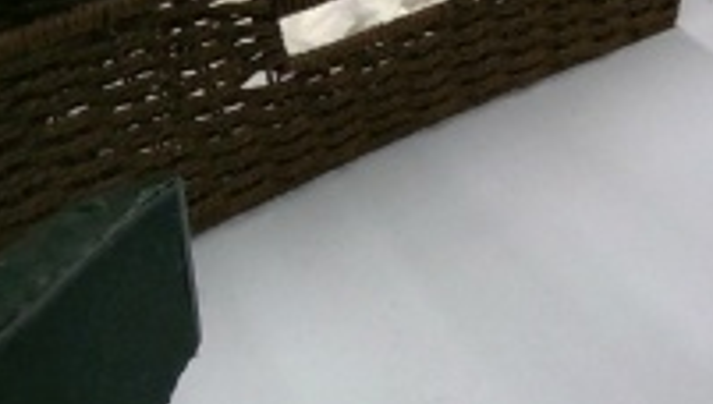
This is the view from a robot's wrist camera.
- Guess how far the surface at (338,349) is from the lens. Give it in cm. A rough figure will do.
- 31 cm, roughly.
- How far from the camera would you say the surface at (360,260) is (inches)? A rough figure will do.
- Maybe 14 in.
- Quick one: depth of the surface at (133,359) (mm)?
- Depth: 83 mm.
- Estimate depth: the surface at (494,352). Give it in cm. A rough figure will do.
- 30 cm, roughly.
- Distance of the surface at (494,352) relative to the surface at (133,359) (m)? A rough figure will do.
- approx 0.23 m
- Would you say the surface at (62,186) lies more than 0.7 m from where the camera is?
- No.
